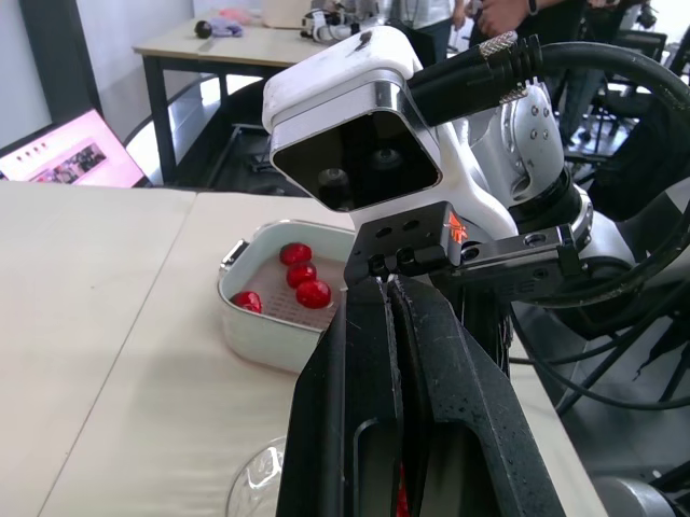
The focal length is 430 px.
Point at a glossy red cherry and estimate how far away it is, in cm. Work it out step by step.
Position in the image: (303, 271)
Endpoints: (287, 279), (314, 267)
Apparent span = sqrt((314 - 287)^2 + (279 - 267)^2) = 30 px
Real span: about 2.9 cm
Depth = focal length * real span / apparent span = 430 * 2.9 / 30 = 41.6 cm
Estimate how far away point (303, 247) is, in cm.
44.7
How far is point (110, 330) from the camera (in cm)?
39.8
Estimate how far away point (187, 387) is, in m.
0.357
